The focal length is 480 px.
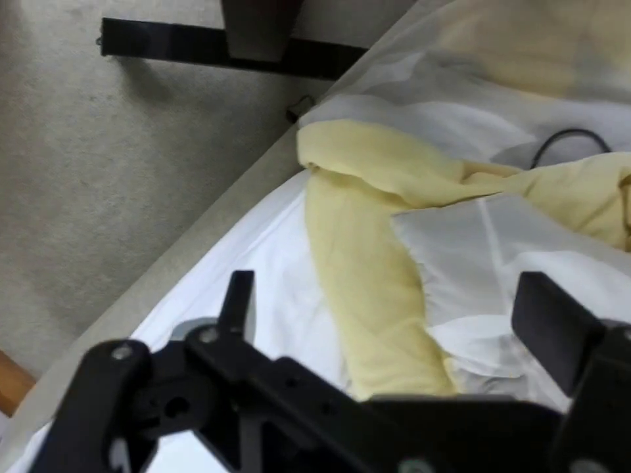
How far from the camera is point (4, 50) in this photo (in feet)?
3.35

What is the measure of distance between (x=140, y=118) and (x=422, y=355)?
0.87 m

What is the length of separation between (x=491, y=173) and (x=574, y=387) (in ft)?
1.14

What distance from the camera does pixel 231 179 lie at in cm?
114.4

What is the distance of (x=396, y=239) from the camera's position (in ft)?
1.59

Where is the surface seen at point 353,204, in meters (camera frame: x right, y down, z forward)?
(0.038, -0.032, 0.481)

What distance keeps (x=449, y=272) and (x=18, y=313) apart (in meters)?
1.09

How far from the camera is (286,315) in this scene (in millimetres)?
515

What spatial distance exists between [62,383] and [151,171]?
0.51 m

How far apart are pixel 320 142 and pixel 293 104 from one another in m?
0.68

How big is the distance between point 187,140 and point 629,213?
0.90 meters

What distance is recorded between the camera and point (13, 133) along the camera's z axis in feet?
3.45

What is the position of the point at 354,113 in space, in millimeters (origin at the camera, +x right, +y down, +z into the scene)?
(38, -120, 473)

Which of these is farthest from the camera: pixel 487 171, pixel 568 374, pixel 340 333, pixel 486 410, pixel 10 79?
pixel 10 79

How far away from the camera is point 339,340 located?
0.52 metres

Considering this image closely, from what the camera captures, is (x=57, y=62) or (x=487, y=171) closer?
(x=487, y=171)

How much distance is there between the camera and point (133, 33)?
0.96 meters

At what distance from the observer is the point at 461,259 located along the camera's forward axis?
41.6 centimetres

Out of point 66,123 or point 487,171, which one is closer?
point 487,171

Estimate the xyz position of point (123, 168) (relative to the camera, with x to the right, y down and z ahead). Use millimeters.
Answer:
(-447, -158, 1100)

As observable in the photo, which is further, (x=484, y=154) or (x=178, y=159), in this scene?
(x=178, y=159)

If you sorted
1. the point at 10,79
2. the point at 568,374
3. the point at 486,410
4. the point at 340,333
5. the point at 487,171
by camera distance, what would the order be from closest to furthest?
the point at 486,410 < the point at 568,374 < the point at 487,171 < the point at 340,333 < the point at 10,79

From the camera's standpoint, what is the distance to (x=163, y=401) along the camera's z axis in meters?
0.11
